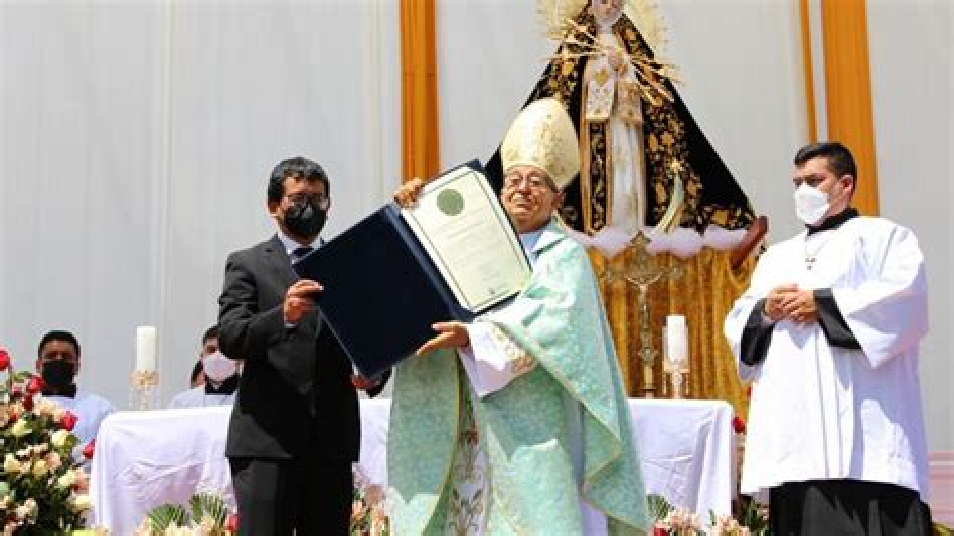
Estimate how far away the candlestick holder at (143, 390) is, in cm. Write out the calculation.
Endpoints: (145, 371), (145, 410)
Physical size ~ 15.9 cm
Size in pixels = 410 - 371 = 39 px
Focal length ~ 1340 px
Depth = focal length * physical size / size in pixels = 1340 * 15.9 / 39 = 546.3 cm
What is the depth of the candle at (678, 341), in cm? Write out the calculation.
Endpoints: (676, 314), (677, 366)
Physical size ~ 22.3 cm
Size in pixels = sqrt((677 - 676)**2 + (366 - 314)**2) = 52 px
Depth = focal length * physical size / size in pixels = 1340 * 22.3 / 52 = 574.7 cm
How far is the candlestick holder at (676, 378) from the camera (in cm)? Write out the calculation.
Endpoints: (676, 364), (676, 398)
Physical size ~ 14.8 cm
Size in pixels = 398 - 364 = 34 px
Depth = focal length * physical size / size in pixels = 1340 * 14.8 / 34 = 583.3 cm
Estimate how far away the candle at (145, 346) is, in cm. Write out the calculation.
Endpoints: (146, 325), (145, 372)
Physical size ~ 19.1 cm
Size in pixels = sqrt((146 - 145)**2 + (372 - 325)**2) = 47 px
Depth = focal length * physical size / size in pixels = 1340 * 19.1 / 47 = 544.6 cm
